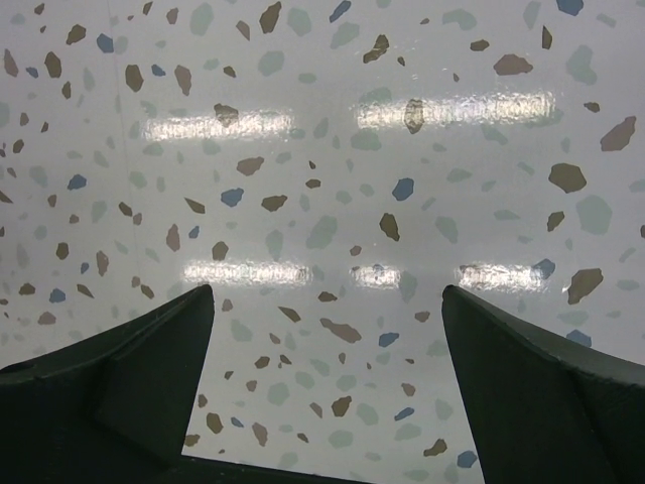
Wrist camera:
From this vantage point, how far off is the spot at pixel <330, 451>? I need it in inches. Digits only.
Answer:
12.0
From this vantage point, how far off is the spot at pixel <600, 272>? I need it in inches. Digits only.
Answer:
9.4
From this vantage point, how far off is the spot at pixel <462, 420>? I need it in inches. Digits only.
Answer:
10.9
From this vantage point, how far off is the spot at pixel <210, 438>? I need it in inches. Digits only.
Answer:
12.9
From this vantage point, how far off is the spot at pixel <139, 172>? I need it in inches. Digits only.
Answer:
11.7
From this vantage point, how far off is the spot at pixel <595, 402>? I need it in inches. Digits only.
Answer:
2.5
